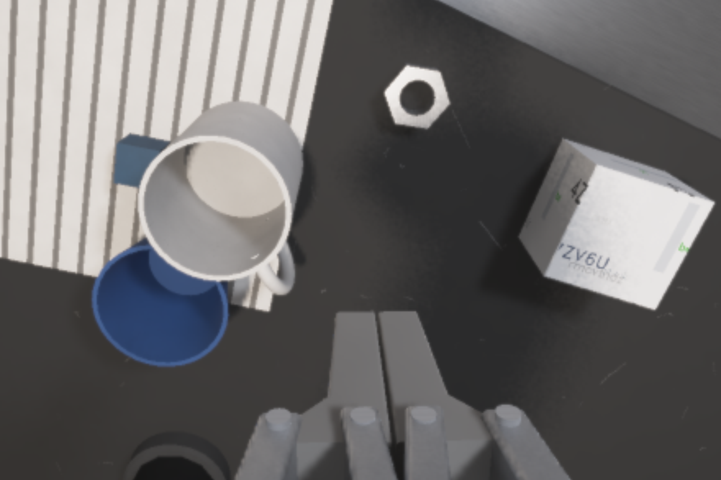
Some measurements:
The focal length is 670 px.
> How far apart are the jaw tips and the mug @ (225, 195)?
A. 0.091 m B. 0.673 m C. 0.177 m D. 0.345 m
D.
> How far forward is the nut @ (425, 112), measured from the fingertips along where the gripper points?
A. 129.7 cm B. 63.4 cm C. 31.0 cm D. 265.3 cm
C.
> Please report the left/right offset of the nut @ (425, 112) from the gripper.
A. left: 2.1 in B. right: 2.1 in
B.
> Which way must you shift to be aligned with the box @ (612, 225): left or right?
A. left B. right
B.
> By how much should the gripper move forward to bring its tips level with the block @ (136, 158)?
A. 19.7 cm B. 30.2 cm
B.
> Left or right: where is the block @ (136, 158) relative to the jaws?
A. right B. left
B.
